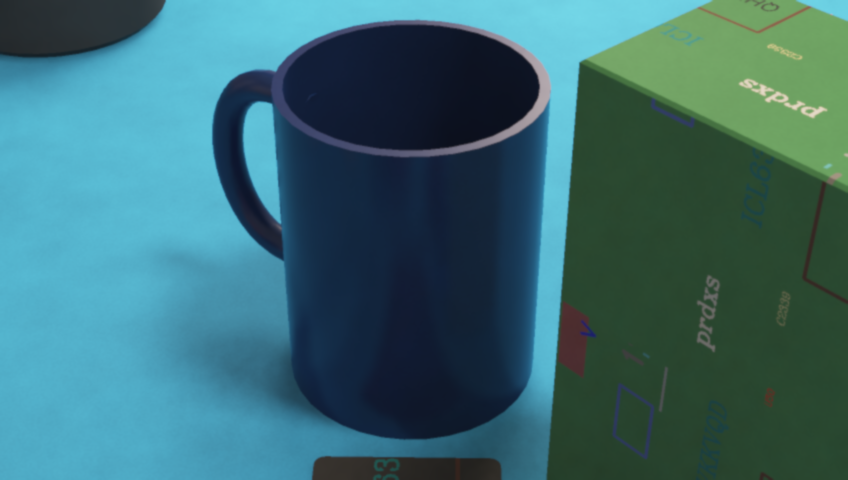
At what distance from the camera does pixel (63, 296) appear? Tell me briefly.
Depth: 447 mm.
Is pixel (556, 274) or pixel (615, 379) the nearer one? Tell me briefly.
Pretty sure it's pixel (615, 379).
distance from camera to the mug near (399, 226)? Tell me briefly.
347 mm or so.
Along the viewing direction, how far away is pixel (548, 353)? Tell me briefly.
Somewhere near 424 mm.
